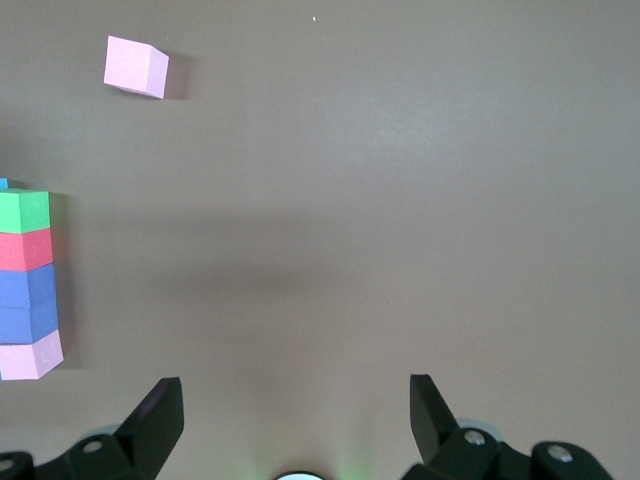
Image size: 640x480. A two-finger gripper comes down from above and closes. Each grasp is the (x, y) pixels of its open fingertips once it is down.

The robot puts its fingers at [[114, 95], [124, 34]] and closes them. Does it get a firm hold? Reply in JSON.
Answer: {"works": true}

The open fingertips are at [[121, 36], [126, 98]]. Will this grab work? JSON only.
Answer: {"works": true}

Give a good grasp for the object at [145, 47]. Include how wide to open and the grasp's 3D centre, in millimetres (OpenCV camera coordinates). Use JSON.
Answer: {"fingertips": [[133, 99], [150, 41]], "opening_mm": 85, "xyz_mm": [-261, -247, 554]}

